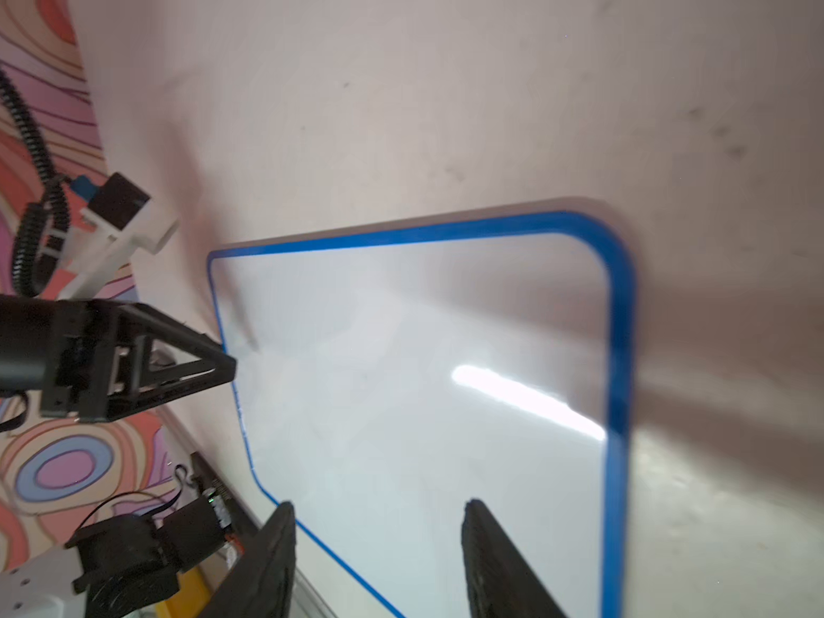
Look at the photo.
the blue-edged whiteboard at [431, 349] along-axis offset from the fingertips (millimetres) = 71
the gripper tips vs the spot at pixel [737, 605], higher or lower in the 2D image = higher
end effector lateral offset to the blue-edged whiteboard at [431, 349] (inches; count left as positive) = -0.7
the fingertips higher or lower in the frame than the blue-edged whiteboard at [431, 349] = lower
